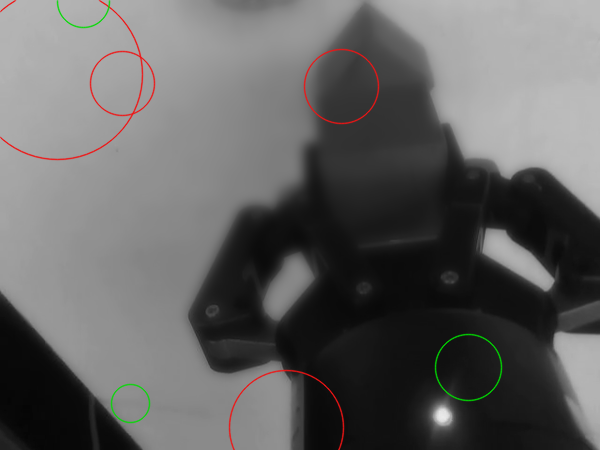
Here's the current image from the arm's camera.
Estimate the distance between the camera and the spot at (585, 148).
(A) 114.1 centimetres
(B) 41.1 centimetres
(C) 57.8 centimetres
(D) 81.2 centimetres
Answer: (B)
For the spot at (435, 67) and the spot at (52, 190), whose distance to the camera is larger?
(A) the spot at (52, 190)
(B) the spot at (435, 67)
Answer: (A)
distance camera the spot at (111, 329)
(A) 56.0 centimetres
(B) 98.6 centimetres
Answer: (A)
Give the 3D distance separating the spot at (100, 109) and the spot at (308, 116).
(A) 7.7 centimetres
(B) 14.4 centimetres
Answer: (B)
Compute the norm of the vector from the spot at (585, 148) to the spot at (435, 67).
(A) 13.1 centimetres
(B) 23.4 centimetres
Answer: (A)
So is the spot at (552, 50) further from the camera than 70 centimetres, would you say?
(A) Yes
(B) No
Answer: (B)
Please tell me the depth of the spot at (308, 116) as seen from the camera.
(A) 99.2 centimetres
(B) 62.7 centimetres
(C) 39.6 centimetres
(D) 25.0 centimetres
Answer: (C)
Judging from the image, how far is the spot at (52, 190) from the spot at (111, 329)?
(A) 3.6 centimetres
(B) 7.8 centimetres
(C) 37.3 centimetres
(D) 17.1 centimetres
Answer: (D)
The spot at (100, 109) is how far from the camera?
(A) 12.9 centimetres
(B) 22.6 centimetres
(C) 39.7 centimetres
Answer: (C)
